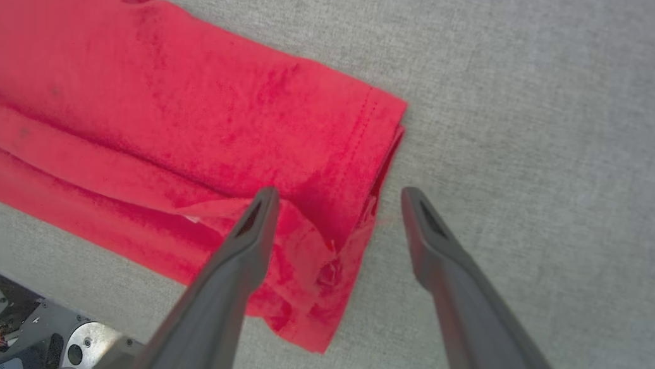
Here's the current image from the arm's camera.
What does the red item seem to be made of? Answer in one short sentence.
It seems to be made of soft fabric.
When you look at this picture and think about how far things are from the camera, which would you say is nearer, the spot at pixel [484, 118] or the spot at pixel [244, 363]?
The spot at pixel [484, 118].
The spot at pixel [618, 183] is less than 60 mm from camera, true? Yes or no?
No.
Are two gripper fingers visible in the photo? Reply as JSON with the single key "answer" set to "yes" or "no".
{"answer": "yes"}
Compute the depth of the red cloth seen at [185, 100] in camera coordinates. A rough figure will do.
146 mm.
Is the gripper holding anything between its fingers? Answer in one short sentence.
No, the gripper's fingers are open and nothing is held between them.
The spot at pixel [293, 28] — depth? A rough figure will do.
145 mm.
